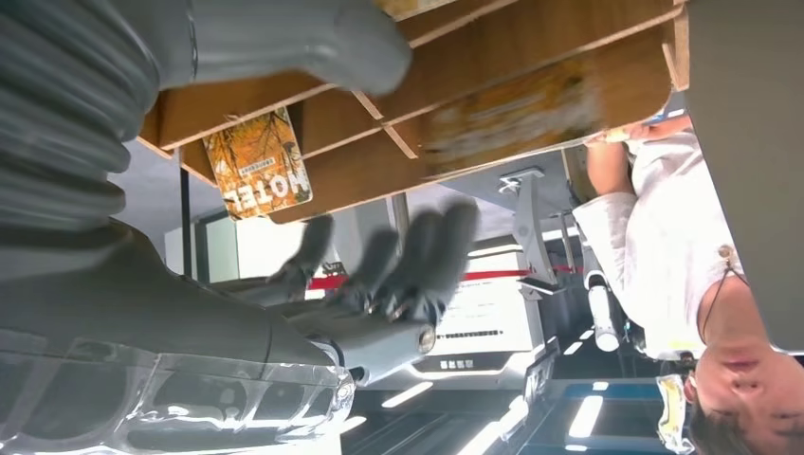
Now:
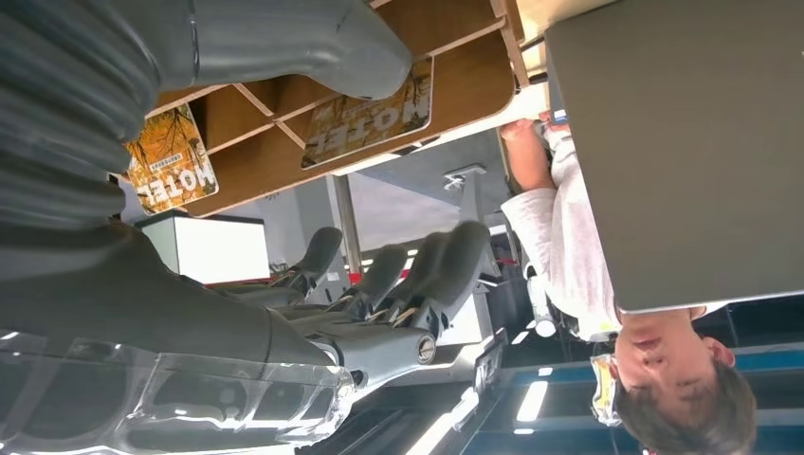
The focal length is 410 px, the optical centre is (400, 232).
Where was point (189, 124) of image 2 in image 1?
[285, 127]
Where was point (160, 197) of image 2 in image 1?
[248, 203]
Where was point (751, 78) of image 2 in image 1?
out of view
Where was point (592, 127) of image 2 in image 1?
[726, 130]
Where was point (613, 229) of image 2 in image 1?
[759, 253]
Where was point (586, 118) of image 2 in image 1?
[718, 120]
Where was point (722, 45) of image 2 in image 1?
out of view
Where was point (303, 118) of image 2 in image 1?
[414, 121]
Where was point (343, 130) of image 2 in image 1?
[475, 136]
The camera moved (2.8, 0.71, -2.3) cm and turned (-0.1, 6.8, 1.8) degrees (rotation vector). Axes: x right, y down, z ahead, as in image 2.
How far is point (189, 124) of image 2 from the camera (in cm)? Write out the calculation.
Match in image 1: (285, 127)
Lens distortion: small
With the camera's turn undone = (285, 127) rotated by (0.1, -6.8, -1.8) degrees = (227, 126)
Parallax in x = 227 - 189 = 38 px
Pixels from centre = 227 - 400 = -173 px
Depth = (focal length * move right - pixels from centre * move ahead) / parallax = (410 * 2.8 - (-173) * (-2.3)) / 38 = (1148 - 397.9) / 38 = 750.1 / 38 = 19.7 cm
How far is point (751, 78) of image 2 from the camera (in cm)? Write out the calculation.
Match in image 1: out of view, so can't triangulate
Depth ~ 25.4 cm
